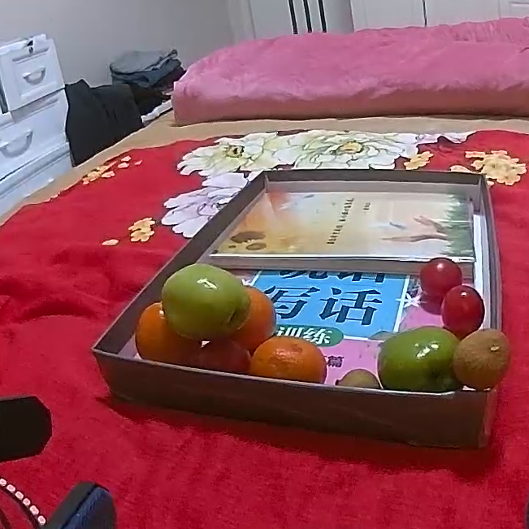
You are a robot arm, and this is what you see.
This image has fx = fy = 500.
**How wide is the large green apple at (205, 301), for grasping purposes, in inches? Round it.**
2 in

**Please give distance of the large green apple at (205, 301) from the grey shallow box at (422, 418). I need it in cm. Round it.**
12 cm

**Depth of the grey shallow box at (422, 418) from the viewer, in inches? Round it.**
9 in

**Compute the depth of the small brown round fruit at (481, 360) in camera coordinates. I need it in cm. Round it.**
21 cm

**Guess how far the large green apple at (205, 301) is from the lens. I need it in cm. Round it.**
25 cm

